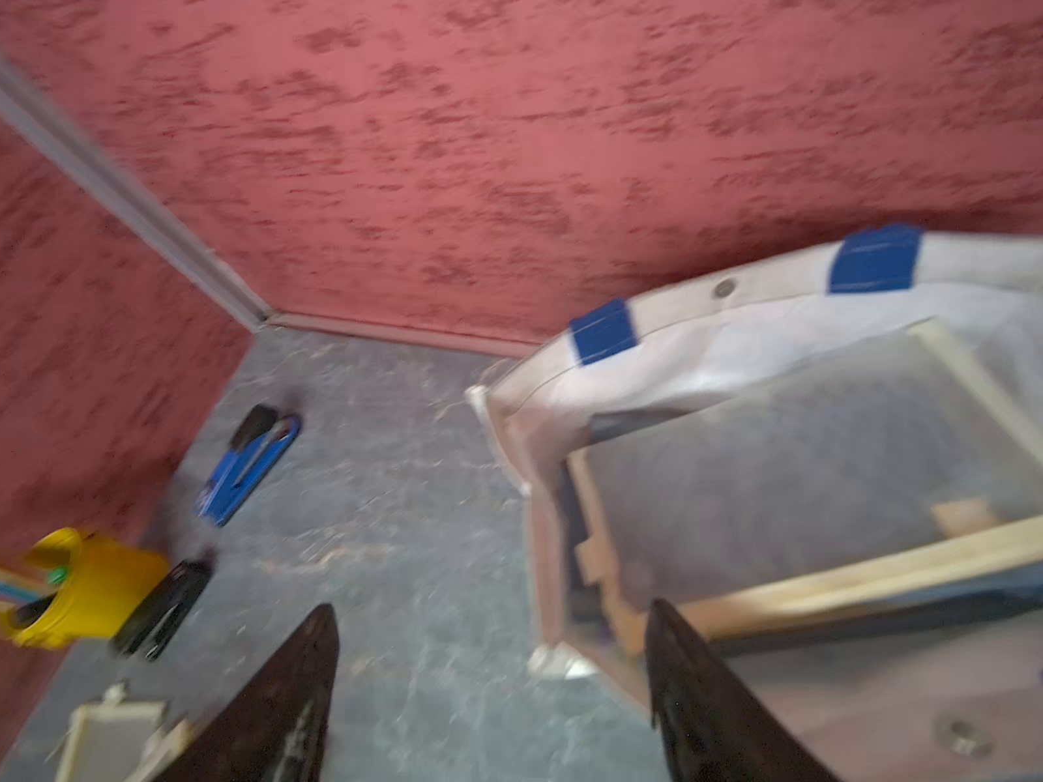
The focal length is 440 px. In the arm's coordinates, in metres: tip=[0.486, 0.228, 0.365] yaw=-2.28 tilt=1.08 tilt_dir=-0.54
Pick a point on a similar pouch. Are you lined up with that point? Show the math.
Similar pouch: pixel (813, 441)
Where the gripper would land if lowered straight down: (564, 664)
Error right in the picture ~ 0.149 m
Error up in the picture ~ 0.109 m
Picture right, in the arm's axes = (cos(yaw), sin(yaw)) = (cos(-2.28), sin(-2.28)) = (-0.651, -0.759)
Picture up, in the arm's axes = (-sin(yaw), cos(yaw)) = (0.759, -0.651)
Move = error right * picture right + error up * picture up = 0.149 * (-0.651, -0.759) + 0.109 * (0.759, -0.651) = (-0.014, -0.184) m
New position = tip + move = (0.486, 0.228) + (-0.014, -0.184) = (0.472, 0.044) m
Distance to move = sqrt((-0.014)**2 + (-0.184)**2) = 0.185 m
Lined up (within 0.02 m)? 0.185 >= 0.02, so no
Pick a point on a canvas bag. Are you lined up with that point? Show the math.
Canvas bag: pixel (746, 325)
Where the gripper would land if lowered straight down: (564, 664)
Error right in the picture ~ 0.120 m
Error up in the picture ~ 0.161 m
Picture right, in the arm's axes = (cos(yaw), sin(yaw)) = (cos(-2.28), sin(-2.28)) = (-0.651, -0.759)
Picture up, in the arm's axes = (-sin(yaw), cos(yaw)) = (0.759, -0.651)
Move = error right * picture right + error up * picture up = 0.120 * (-0.651, -0.759) + 0.161 * (0.759, -0.651) = (0.044, -0.196) m
New position = tip + move = (0.486, 0.228) + (0.044, -0.196) = (0.530, 0.032) m
Distance to move = sqrt(0.044**2 + (-0.196)**2) = 0.201 m
Lined up (within 0.02 m)? 0.201 >= 0.02, so no
